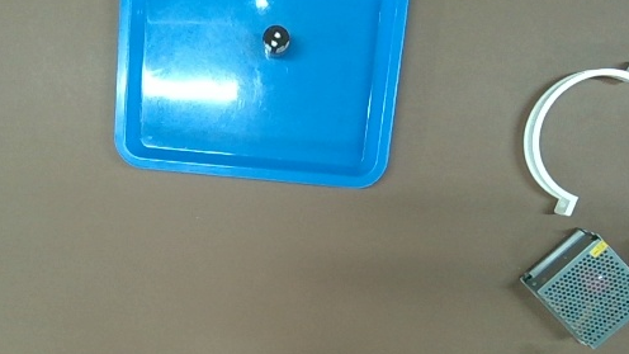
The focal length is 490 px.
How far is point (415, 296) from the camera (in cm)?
64.8
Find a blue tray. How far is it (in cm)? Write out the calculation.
Position in the image: (214, 105)
Opposite edges: (119, 51), (398, 75)
Apparent size = sqrt((398 - 119)^2 + (75 - 51)^2) = 280 px
Physical size: about 33.4 cm
Distance from the camera = focal length * physical size / apparent size = 490 * 33.4 / 280 = 58.5 cm
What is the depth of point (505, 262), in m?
0.636
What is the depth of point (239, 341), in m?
0.666
